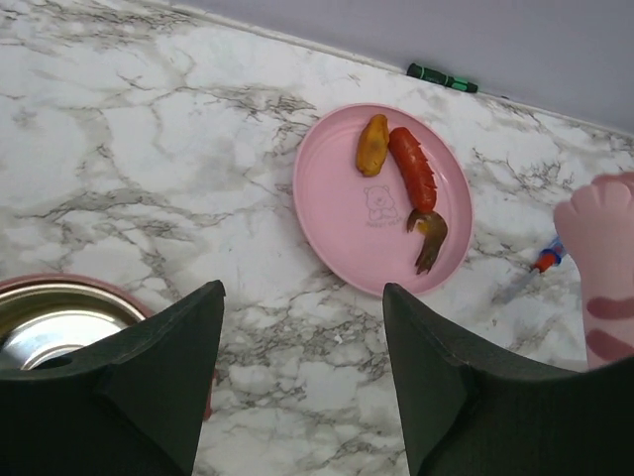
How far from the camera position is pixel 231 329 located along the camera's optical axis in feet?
1.06

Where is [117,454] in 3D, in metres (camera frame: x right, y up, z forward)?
(-0.038, -0.040, 0.072)

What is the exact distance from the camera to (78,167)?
31.0 centimetres

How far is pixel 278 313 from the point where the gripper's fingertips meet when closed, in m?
0.20

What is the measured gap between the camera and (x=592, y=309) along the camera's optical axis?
0.709 feet

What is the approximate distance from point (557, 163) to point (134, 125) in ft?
1.70

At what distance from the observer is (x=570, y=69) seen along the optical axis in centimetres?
47.3

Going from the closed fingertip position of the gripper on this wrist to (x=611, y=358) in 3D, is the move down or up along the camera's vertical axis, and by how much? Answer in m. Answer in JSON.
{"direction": "down", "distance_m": 0.045}

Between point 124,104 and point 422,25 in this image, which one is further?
point 422,25

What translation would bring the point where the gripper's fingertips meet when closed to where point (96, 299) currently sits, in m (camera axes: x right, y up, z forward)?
(-0.139, -0.018, 0.102)

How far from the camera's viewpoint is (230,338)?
1.053 ft

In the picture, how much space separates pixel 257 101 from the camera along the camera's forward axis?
15.06 inches

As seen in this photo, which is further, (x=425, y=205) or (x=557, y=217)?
(x=425, y=205)

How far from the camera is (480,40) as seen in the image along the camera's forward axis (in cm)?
43.0

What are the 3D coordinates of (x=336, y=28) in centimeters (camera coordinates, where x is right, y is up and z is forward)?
(1.7, 23.0, 41.4)

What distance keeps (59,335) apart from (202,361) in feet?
0.70

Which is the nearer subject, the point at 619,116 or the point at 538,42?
the point at 538,42

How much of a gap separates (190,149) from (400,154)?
0.21 meters

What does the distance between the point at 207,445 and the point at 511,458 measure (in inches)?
11.53

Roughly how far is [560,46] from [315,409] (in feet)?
1.55

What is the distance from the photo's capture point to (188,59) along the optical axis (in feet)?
1.20

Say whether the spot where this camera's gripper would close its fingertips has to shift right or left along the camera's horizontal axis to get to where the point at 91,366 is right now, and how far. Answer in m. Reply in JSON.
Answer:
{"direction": "left", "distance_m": 0.036}

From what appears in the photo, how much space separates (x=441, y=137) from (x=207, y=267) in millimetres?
278

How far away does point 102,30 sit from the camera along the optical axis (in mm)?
344

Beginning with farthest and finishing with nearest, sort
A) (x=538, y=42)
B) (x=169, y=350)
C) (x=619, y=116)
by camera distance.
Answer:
1. (x=619, y=116)
2. (x=538, y=42)
3. (x=169, y=350)

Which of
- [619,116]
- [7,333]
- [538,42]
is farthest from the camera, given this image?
[619,116]

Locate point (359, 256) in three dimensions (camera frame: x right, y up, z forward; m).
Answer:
(0.037, -0.013, 0.377)
